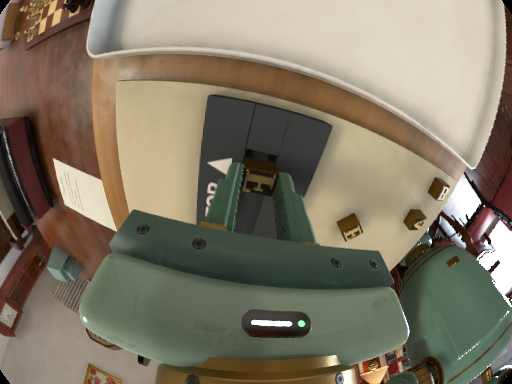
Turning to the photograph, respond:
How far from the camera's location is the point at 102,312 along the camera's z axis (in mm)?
29

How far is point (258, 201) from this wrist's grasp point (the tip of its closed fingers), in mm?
60

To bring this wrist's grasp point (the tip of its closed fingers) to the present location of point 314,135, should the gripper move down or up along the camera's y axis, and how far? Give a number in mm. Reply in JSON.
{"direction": "up", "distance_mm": 38}

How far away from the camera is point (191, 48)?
0.109 meters

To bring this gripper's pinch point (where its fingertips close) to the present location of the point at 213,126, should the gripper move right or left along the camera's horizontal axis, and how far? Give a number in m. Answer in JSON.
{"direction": "left", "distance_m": 0.039}

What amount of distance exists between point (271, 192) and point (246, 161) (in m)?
0.032

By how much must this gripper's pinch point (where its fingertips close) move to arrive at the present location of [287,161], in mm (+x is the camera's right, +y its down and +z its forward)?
(27, -17, 17)

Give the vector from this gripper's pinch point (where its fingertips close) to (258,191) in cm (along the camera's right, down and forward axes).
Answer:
(0.0, 1.1, -0.2)

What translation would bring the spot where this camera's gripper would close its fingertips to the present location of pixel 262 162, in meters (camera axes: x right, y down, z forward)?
(0.003, -0.013, 0.001)

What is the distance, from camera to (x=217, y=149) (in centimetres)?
16.4

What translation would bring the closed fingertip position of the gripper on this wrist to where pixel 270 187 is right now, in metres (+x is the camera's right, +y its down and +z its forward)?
(0.009, 0.008, -0.006)

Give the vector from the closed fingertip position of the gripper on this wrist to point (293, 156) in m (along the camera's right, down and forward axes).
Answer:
(0.032, -0.021, 0.014)

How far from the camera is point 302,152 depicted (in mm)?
164

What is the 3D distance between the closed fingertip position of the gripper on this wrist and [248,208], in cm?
7.0

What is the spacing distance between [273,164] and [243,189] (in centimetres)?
3.3

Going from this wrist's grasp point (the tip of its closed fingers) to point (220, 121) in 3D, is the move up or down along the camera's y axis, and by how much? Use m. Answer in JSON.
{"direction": "up", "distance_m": 0.049}

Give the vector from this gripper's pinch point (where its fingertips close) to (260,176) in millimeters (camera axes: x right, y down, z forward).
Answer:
(1, -1, -11)

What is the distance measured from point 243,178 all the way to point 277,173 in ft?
0.087

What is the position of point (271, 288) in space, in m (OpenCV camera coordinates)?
(0.005, 0.029, 0.051)

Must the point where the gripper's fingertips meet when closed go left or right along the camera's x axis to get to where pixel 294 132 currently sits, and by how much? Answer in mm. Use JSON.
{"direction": "right", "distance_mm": 31}
